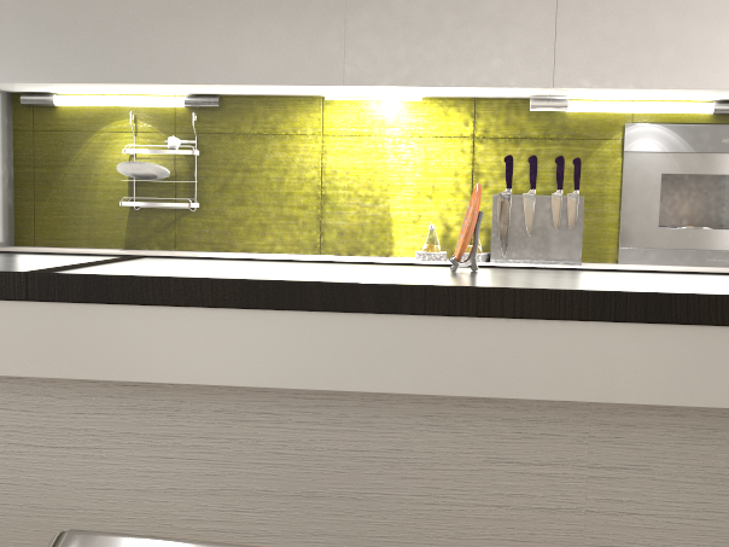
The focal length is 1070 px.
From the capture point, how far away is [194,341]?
194cm

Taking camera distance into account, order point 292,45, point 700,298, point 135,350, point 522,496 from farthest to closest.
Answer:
point 292,45, point 522,496, point 135,350, point 700,298

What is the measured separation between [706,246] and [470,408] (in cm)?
178

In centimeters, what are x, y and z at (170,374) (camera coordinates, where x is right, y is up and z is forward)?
(-35, -19, 195)

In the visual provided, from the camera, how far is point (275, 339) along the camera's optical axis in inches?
75.8

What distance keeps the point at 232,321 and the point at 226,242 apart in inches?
73.8

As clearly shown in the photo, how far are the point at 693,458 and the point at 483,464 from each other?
1.32 feet

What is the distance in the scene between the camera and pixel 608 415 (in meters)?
2.07

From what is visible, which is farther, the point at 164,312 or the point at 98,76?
the point at 98,76

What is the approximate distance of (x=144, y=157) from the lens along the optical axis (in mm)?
3795

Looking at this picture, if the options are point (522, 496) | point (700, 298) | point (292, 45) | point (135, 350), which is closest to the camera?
point (700, 298)

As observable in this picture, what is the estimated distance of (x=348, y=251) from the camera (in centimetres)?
373

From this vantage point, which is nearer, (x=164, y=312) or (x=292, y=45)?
(x=164, y=312)

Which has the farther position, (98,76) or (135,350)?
(98,76)

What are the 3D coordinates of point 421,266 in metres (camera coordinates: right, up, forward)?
(0.13, 0.02, 2.51)

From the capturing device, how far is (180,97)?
374 centimetres

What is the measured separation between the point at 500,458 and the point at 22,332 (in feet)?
3.10

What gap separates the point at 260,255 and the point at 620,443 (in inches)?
72.3

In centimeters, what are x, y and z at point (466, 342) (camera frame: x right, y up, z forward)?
(18, -12, 188)

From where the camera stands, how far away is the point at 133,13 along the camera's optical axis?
3.43 m

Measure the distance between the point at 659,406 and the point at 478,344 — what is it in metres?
0.43

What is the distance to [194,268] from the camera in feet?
7.35

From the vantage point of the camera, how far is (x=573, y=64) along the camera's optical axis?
10.7 feet
